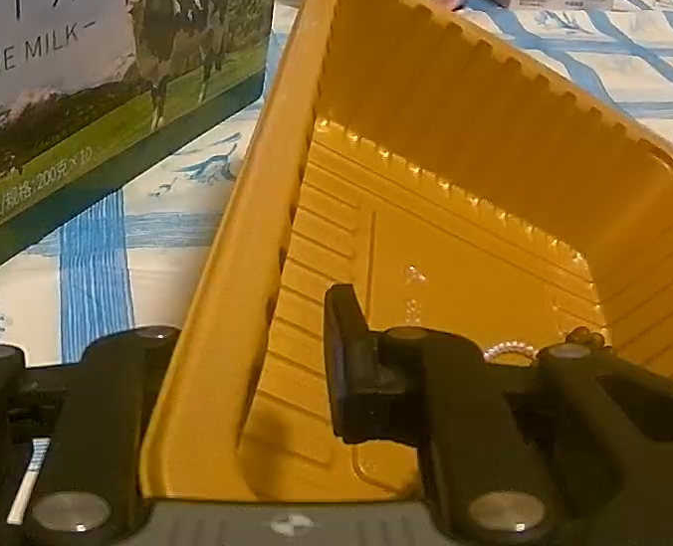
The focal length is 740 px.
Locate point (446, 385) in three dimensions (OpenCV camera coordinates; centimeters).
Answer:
(1.4, 1.5, 9.6)

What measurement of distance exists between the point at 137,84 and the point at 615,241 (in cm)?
23.5

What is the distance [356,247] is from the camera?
268mm

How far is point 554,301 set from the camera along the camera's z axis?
311 millimetres

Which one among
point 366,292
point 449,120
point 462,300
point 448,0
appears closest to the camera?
point 366,292

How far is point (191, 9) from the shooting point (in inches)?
12.76

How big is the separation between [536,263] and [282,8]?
12.68 inches

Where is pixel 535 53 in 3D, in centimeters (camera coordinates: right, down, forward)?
(15.8, -16.7, 55.0)

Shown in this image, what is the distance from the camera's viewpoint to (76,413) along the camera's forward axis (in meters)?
0.082

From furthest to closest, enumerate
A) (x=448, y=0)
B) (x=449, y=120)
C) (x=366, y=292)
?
(x=448, y=0)
(x=449, y=120)
(x=366, y=292)

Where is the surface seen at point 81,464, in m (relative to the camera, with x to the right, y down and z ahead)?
(-0.025, 0.020, 0.071)

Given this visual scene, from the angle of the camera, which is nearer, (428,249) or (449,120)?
(428,249)

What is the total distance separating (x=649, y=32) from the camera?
650mm

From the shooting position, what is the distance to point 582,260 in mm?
348

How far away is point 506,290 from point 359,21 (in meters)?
0.126

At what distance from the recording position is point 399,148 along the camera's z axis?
0.327 meters

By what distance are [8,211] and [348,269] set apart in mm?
137

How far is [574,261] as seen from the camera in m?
0.347

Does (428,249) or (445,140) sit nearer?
(428,249)

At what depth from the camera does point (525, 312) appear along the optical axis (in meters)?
0.294

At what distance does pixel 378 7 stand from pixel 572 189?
12.7 cm

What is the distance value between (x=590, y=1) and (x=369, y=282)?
536 mm

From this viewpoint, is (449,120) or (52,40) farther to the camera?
(449,120)
